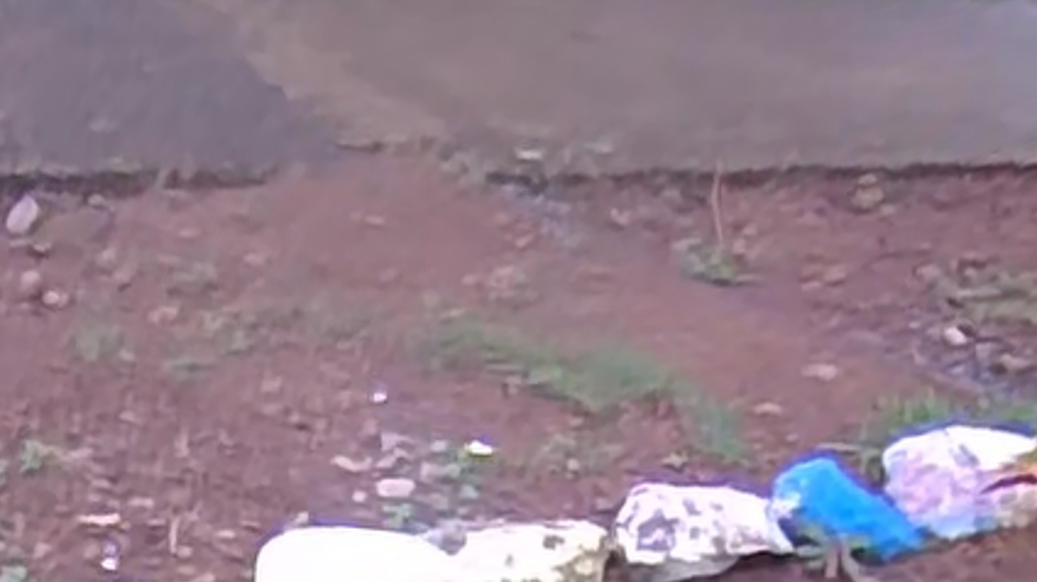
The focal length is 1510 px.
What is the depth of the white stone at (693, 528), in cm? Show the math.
Edges: (614, 543), (774, 506)
Physical size ≈ 11.5 cm
Apparent size = √((774 - 614)² + (543 - 506)²) = 164 px
Depth = focal length × physical size / apparent size = 1510 × 11.5 / 164 = 105.9 cm
